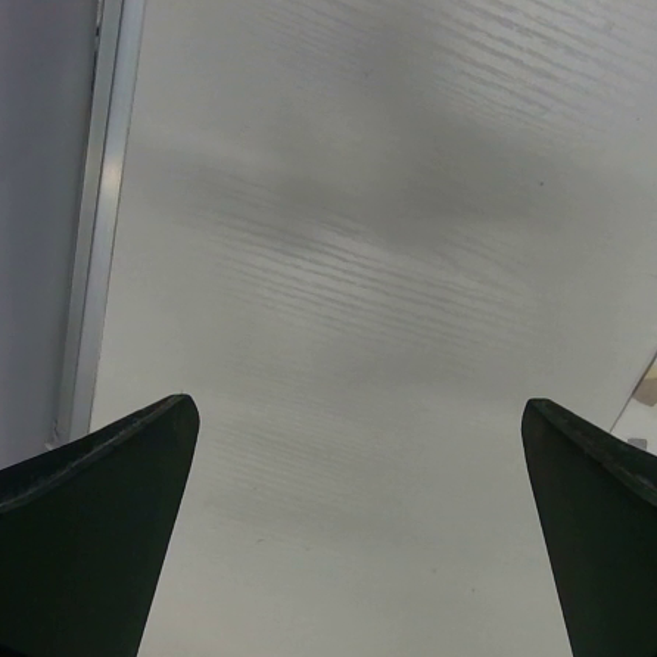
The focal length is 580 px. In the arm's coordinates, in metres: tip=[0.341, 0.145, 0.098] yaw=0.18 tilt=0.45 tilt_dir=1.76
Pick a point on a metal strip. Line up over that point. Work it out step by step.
Metal strip: at (123, 19)
Where the gripper would land: (368, 299)
Gap right in the picture ≈ -0.078 m
Gap up in the picture ≈ 0.097 m
Picture right, in the arm's axes = (cos(yaw), sin(yaw)) = (cos(0.18), sin(0.18)) = (0.984, 0.179)
Picture up, in the arm's axes = (-sin(yaw), cos(yaw)) = (-0.179, 0.984)
Move = gap right · picture right + gap up · picture up = -0.078 · (0.984, 0.179) + 0.097 · (-0.179, 0.984) = (-0.094, 0.081) m
Target = tip + move = (0.341, 0.145) + (-0.094, 0.081) = (0.247, 0.226) m
Length of the move = √((-0.094)² + 0.081²) = 0.124 m
Lined up before the move (within 0.02 m)? 0.124 ≥ 0.02, so no
